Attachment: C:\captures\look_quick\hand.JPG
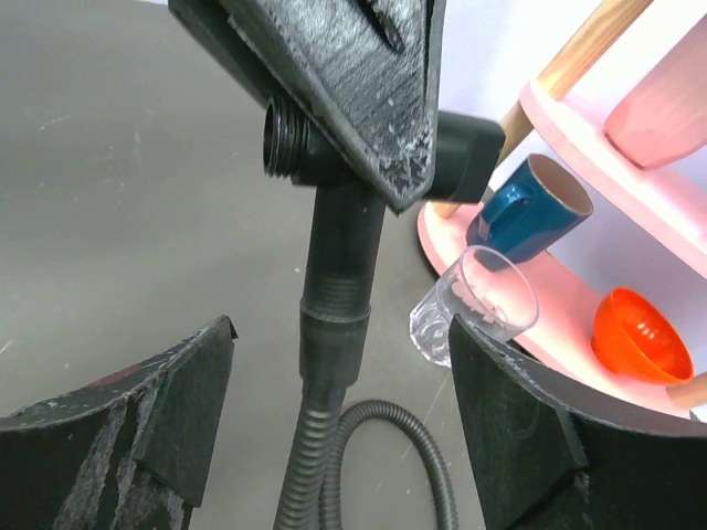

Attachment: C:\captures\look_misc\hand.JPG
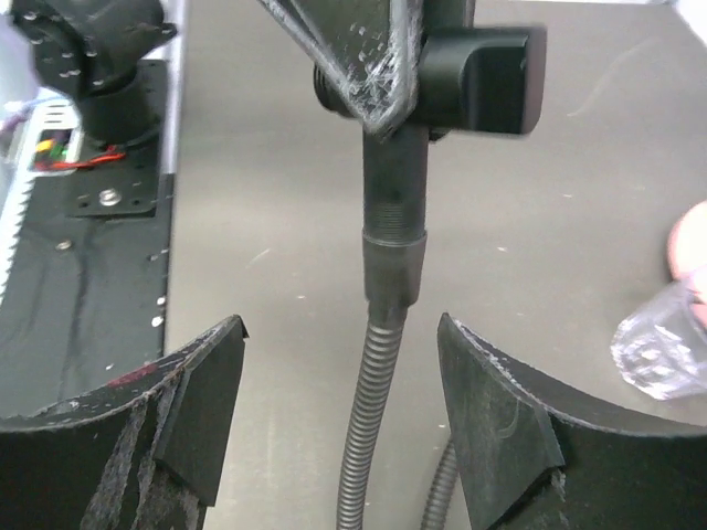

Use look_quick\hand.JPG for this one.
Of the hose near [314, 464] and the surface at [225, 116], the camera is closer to the hose near [314, 464].
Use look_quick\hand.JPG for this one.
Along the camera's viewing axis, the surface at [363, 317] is thirteen centimetres out.
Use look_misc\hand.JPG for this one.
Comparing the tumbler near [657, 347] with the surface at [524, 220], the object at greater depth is the surface at [524, 220].
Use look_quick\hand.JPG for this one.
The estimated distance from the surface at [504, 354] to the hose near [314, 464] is seven centimetres.
